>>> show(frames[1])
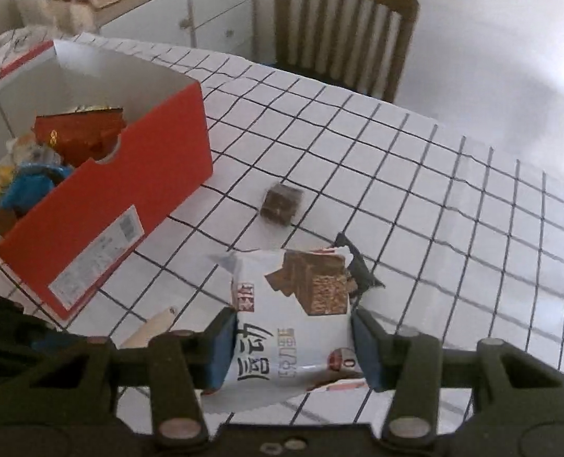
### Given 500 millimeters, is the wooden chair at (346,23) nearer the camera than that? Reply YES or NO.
NO

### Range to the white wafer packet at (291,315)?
Looks like 135 millimeters.

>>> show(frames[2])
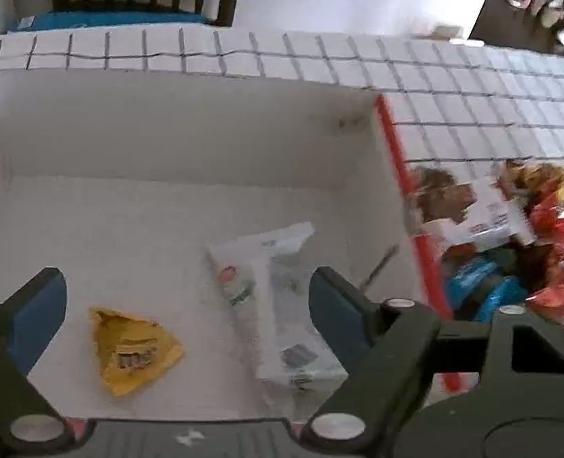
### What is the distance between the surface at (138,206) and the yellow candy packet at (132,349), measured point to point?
My estimate is 124 millimeters.

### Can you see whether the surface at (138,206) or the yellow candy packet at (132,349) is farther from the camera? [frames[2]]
The surface at (138,206) is the farther one.

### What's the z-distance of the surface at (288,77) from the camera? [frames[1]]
Roughly 490 millimeters.

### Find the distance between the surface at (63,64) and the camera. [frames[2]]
Its depth is about 428 millimeters.

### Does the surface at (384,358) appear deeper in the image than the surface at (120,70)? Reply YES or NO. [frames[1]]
NO

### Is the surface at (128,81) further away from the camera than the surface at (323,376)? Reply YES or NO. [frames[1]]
YES

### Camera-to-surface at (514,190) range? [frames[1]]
I'd say 372 millimeters.

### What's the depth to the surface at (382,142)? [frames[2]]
Around 327 millimeters.

